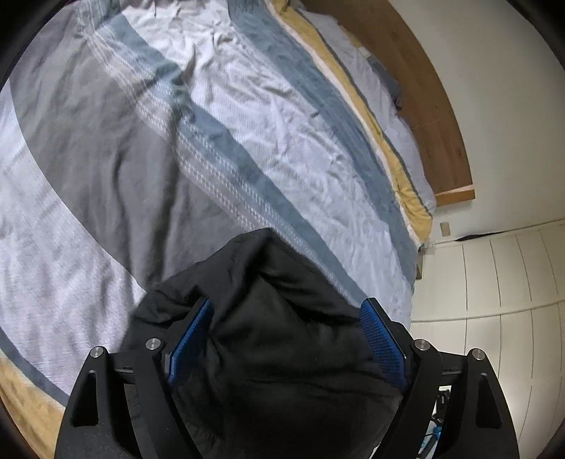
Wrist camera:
Give me the direct distance from point (221, 149) to point (134, 94). Answer in centimeters. No need to be exact.
17

the depth at point (289, 135) in centimeters? No need to be exact.
44

Assess if point (132, 207) is at a larger distance from the camera than point (308, 191).
no

Say how far point (132, 207) is from point (460, 254). Answer in centimeters. No need to be exact.
216

Could you estimate how far point (191, 176) is from the camera in centimeters? No need to be exact.
27

What's the depth to point (134, 94) in centimeters? No need to be exact.
20

Need to know the nearer one: point (460, 254) or point (221, 149).
point (221, 149)

